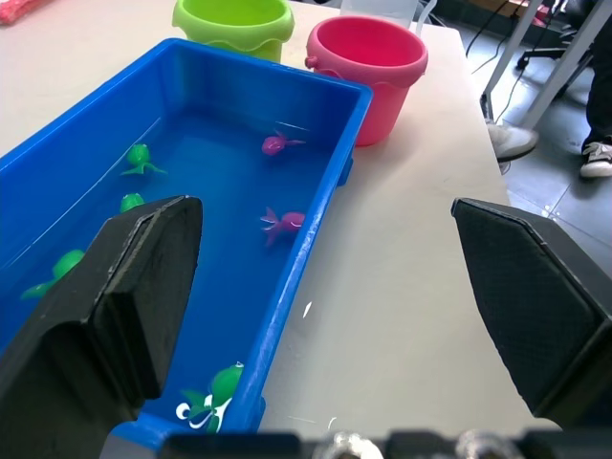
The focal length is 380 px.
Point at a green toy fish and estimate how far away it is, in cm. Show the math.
Position in the image: (139, 157)
Edge pixels: (143, 144), (144, 172)
Size in pixels = √((144 - 143)² + (172 - 144)²) = 28 px
Actual size ≈ 2.4 cm
Distance from the camera = focal length × actual size / size in pixels = 380 × 2.4 / 28 = 32.6 cm
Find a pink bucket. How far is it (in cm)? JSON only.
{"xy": [370, 52], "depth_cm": 41.9}
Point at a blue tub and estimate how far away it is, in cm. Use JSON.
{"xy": [203, 104], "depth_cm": 37.9}
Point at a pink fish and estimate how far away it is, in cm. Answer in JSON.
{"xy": [292, 220], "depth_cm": 29.7}
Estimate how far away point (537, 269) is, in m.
0.067
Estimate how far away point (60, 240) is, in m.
0.267
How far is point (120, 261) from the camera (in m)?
0.061
